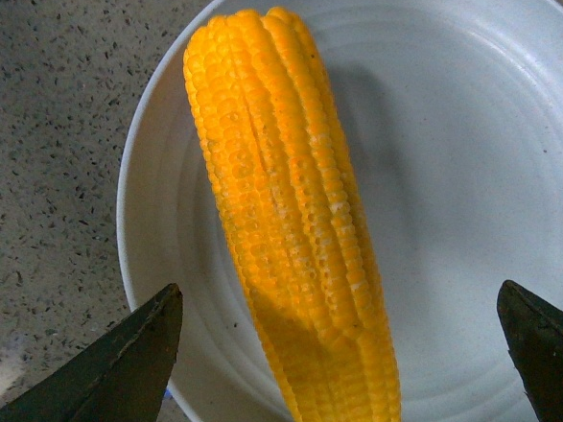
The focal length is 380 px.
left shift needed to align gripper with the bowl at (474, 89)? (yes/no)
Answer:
No
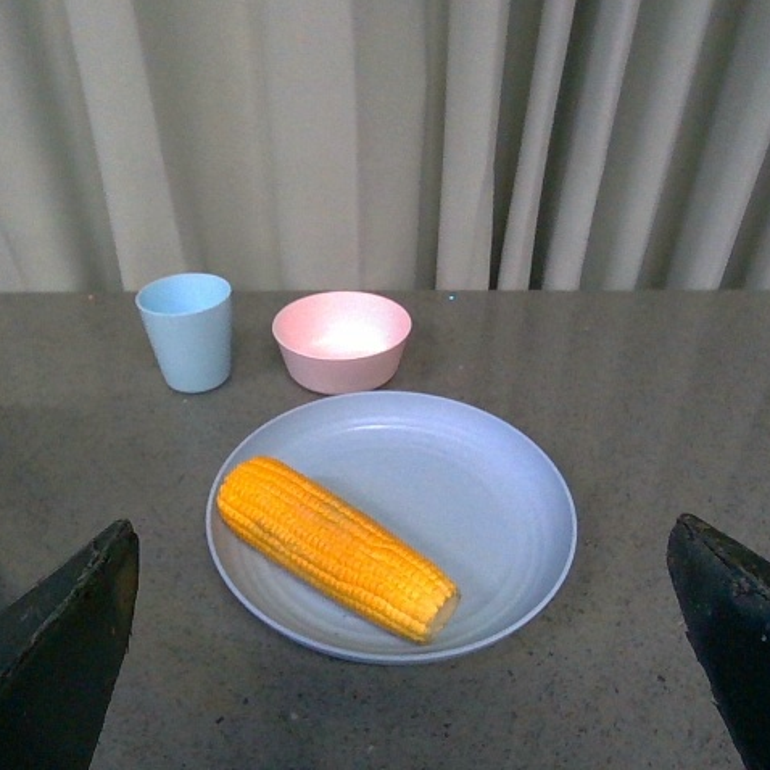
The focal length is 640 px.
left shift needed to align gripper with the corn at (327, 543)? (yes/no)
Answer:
Yes
